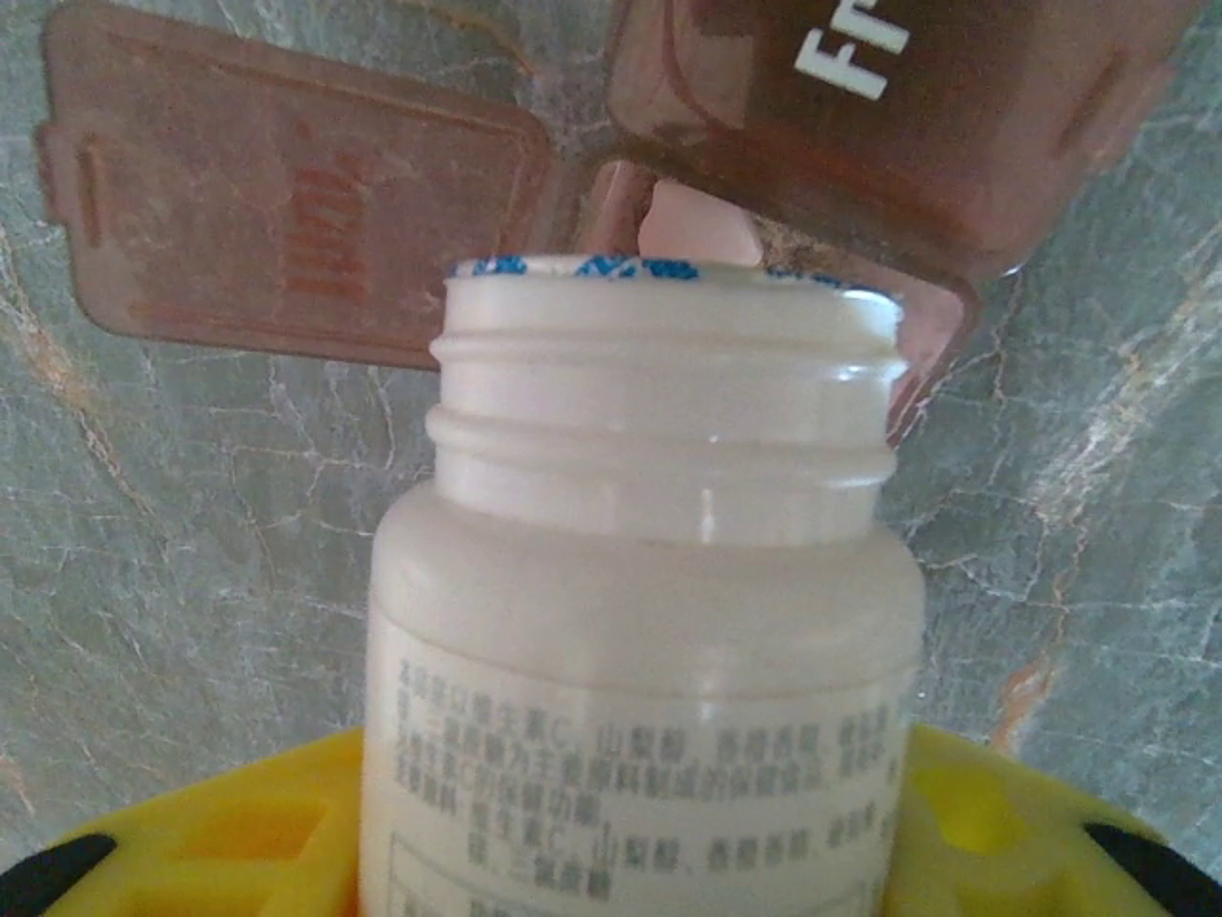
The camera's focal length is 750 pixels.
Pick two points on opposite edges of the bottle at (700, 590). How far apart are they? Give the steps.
Real size ≈ 4.4 cm
Opposite edges: (371, 584), (922, 595)
Size in the image = sqrt((922 - 371)^2 + (595 - 584)^2) = 551 px
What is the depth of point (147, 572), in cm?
15.4
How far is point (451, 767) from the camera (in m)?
0.053
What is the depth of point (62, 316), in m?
0.123
